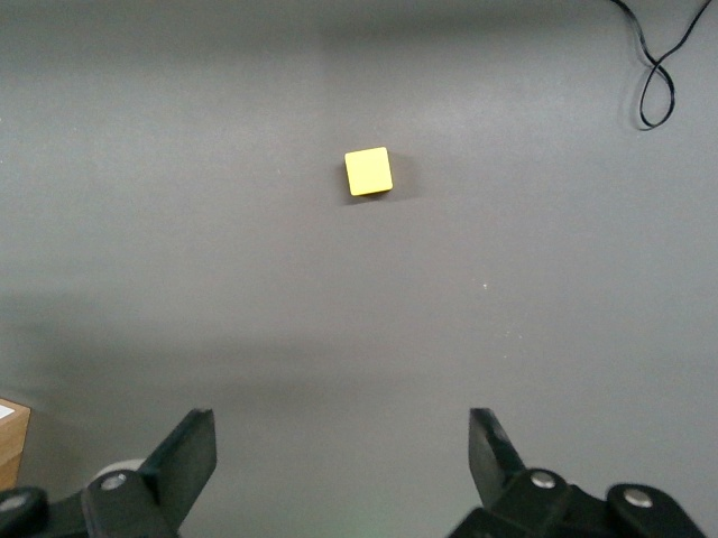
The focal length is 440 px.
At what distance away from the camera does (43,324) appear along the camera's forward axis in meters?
0.627

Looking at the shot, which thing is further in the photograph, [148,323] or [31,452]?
[31,452]

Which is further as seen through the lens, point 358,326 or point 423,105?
point 358,326

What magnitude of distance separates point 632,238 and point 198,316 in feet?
1.916

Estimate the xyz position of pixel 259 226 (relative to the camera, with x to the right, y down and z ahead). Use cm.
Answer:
(-13.6, -5.8, 57.8)

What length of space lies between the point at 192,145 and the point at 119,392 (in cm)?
37.7

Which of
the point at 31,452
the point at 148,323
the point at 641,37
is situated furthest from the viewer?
the point at 31,452

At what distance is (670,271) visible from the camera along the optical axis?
548 mm

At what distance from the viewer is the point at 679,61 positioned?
50.8 cm

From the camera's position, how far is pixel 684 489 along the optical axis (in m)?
0.592

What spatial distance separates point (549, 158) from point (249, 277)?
1.367 feet

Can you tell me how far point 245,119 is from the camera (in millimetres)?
557

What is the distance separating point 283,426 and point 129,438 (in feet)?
0.784

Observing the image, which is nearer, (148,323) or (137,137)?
(137,137)

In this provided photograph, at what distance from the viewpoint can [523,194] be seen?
1.791ft

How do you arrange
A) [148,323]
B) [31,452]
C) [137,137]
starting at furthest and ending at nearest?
[31,452]
[148,323]
[137,137]

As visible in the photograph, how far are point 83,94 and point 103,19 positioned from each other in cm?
9.8

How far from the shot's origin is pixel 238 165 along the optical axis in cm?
56.7

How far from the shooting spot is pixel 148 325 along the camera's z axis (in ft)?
2.016

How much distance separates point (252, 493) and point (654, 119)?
74.2cm

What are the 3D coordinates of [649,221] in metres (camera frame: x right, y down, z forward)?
(0.360, -0.062, 0.540)

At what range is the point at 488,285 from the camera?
568mm

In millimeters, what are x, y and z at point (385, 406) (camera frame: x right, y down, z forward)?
(33, 190, 607)
